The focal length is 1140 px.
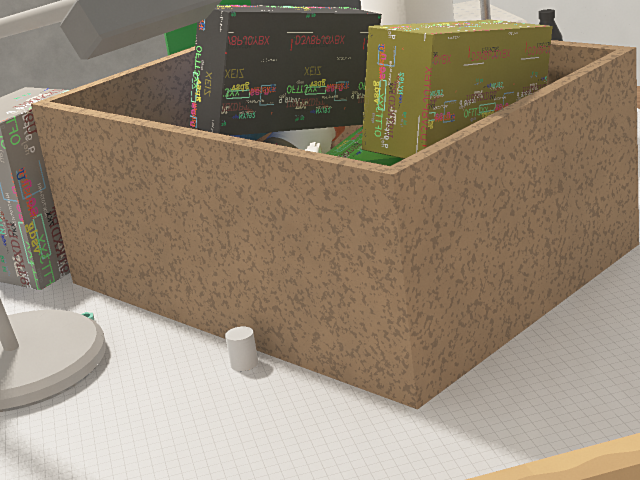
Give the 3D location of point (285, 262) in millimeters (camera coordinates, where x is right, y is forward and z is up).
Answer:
(-24, 808, -16)

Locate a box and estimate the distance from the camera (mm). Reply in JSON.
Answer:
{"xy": [279, 68], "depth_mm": 889}

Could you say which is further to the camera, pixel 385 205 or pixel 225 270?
pixel 225 270

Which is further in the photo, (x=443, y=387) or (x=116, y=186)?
(x=116, y=186)

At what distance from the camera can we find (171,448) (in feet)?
2.504

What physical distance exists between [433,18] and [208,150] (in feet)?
1.124

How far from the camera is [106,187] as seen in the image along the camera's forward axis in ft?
3.063

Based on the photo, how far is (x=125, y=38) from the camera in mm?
606

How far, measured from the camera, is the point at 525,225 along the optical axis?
0.824 meters

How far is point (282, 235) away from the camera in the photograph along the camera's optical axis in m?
0.799

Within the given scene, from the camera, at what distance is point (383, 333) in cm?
76.4

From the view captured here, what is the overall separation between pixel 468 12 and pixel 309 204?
1.949m

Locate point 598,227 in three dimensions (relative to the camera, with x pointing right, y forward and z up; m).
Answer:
(0.221, 0.903, 0.010)

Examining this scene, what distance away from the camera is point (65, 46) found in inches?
123.10

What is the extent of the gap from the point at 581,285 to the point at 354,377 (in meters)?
0.216

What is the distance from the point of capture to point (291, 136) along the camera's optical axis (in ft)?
3.407

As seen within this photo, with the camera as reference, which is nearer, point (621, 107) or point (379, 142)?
point (379, 142)

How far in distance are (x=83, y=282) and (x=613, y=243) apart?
1.514 ft
